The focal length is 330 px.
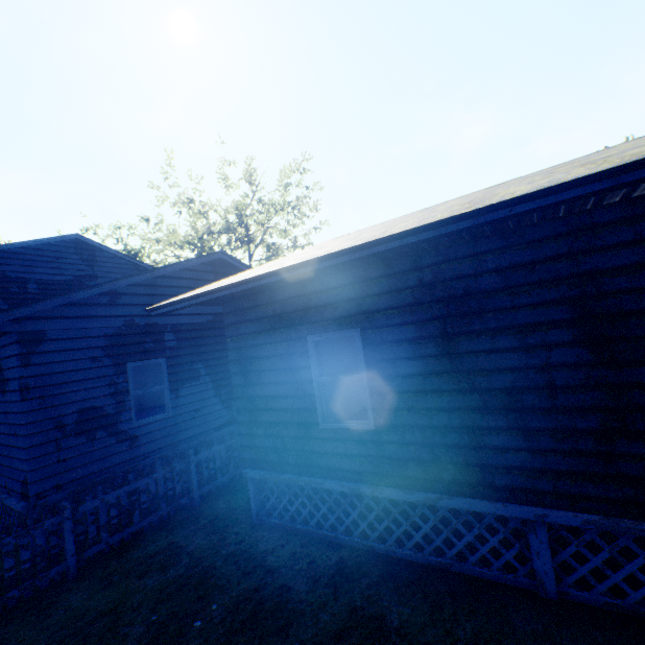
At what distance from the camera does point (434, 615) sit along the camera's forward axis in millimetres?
4056

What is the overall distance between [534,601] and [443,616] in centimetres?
112

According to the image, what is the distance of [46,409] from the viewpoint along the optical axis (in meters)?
7.02

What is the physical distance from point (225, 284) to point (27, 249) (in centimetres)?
1579

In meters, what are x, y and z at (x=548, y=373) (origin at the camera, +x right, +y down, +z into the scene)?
(2.68, 0.60, 3.95)

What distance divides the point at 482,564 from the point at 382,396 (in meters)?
2.70

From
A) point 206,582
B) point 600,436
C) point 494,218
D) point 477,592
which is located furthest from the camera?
point 206,582

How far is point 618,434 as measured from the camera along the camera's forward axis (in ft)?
11.9

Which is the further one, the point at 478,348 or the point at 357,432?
the point at 357,432

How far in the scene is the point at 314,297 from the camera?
5.74m

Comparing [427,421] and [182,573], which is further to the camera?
[182,573]

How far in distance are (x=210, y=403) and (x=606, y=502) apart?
936 cm

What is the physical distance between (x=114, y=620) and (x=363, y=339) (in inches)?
210

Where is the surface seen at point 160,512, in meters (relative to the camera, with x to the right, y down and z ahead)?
(-3.49, 4.10, 7.25)

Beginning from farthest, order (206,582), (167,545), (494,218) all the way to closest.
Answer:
1. (167,545)
2. (206,582)
3. (494,218)

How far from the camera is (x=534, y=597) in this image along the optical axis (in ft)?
13.4

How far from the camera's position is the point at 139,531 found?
22.6ft

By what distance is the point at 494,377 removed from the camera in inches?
168

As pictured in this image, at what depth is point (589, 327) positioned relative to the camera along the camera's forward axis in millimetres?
3724

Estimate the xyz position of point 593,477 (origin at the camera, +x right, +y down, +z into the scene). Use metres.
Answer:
(3.06, 1.75, 3.77)

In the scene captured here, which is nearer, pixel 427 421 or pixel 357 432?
pixel 427 421

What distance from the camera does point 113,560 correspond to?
620 cm

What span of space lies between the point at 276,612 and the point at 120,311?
24.0 feet
